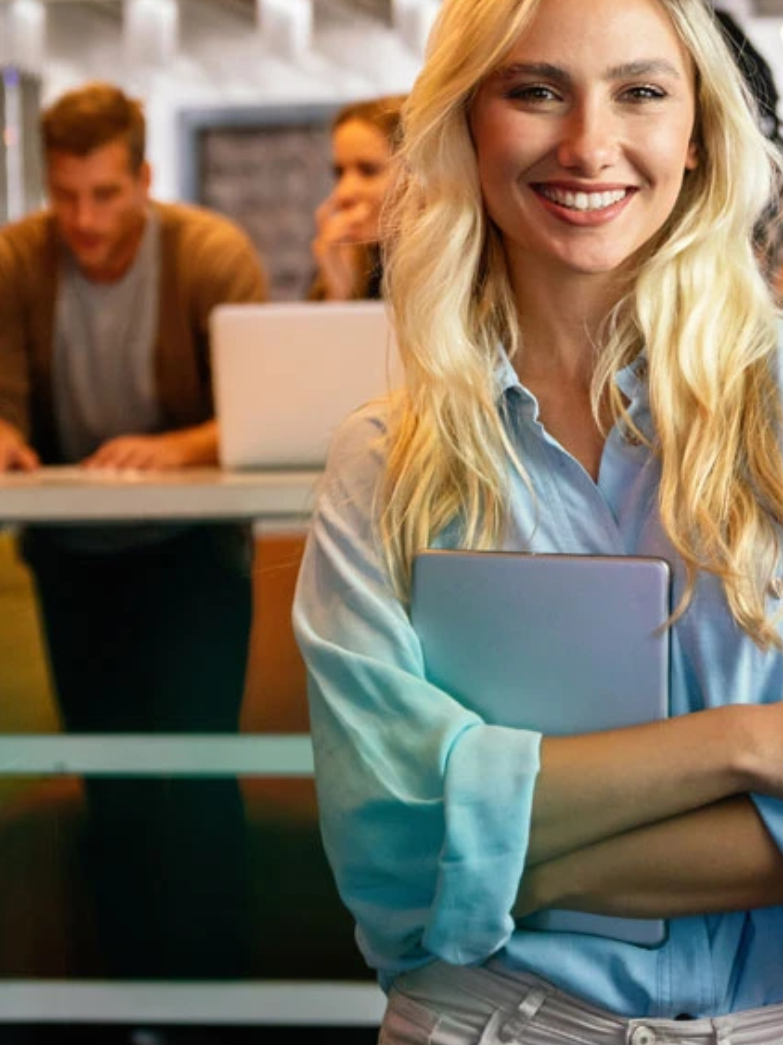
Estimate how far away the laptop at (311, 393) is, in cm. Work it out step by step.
Endpoints: (211, 364), (395, 364)
True span ≈ 31.9 cm
Span in pixels = 395 - 211 = 184 px
Focal length ≈ 1710 px
Depth = focal length * true span / span in pixels = 1710 * 31.9 / 184 = 296.5 cm
